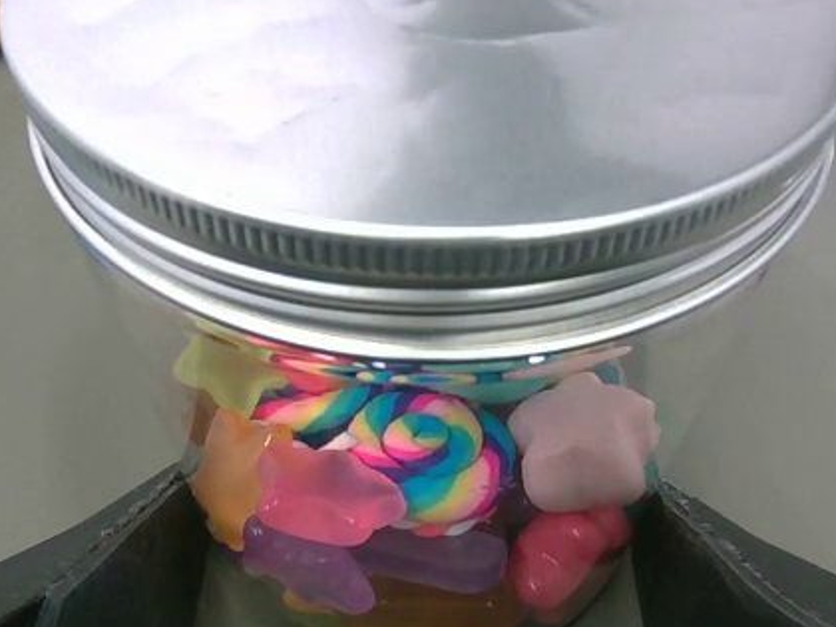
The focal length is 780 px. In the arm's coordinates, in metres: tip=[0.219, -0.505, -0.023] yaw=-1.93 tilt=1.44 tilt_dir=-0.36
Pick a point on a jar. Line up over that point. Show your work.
Jar: at (424, 192)
Spot straight below the gripper: (419, 493)
Offset right in the image ≈ 0.003 m
Offset up in the image ≈ -0.014 m (measured in the arm's xy plane; from this camera angle, the point appears above the landing spot)
Image right, in the arm's axes = (cos(yaw), sin(yaw)) = (cos(-1.93), sin(-1.93)) = (-0.352, -0.936)
Image up, in the arm's axes = (-sin(yaw), cos(yaw)) = (0.936, -0.352)
Move = offset right · image right + offset up · image up = 0.003 · (-0.352, -0.936) + (-0.014) · (0.936, -0.352) = (-0.014, 0.002) m
Goal = tip + move = (0.219, -0.505) + (-0.014, 0.002) = (0.205, -0.503) m
Length of the move = √((-0.014)² + 0.002²) = 0.014 m
Lined up before the move (within 0.02 m)? 0.014 < 0.02, so yes
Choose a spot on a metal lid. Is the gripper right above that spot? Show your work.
Metal lid: at (375, 128)
Spot straight below the gripper: (419, 493)
Offset right in the image ≈ -0.002 m
Offset up in the image ≈ -0.006 m (measured in the arm's xy plane; from this camera angle, the point appears above the landing spot)
Image right, in the arm's axes = (cos(yaw), sin(yaw)) = (cos(-1.93), sin(-1.93)) = (-0.352, -0.936)
Image up, in the arm's axes = (-sin(yaw), cos(yaw)) = (0.936, -0.352)
Move = offset right · image right + offset up · image up = -0.002 · (-0.352, -0.936) + (-0.006) · (0.936, -0.352) = (-0.005, 0.004) m
Goal = tip + move = (0.219, -0.505) + (-0.005, 0.004) = (0.214, -0.501) m
Length of the move = √((-0.005)² + 0.004²) = 0.006 m
Lined up (within 0.02 m)? 0.006 < 0.02, so yes
